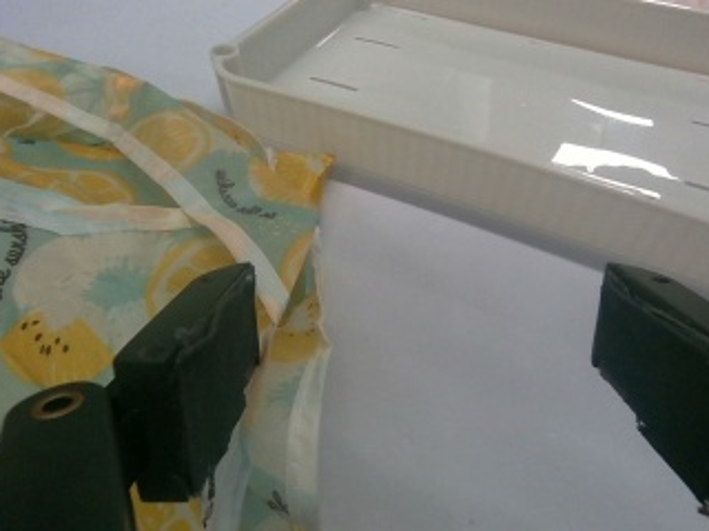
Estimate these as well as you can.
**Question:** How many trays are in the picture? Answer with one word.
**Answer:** One

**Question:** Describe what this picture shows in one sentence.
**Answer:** Dark gripper jaws are held over a white surface, with a fruit-patterned cloth item on the left and a shallow off-white tray behind.

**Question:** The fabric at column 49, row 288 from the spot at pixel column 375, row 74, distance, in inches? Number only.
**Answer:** 10.0

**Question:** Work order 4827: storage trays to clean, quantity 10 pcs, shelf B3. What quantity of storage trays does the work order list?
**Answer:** The work order lists 10 pcs.

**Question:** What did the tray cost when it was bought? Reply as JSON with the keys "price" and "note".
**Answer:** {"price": null, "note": "The photo can't show what the tray cost."}

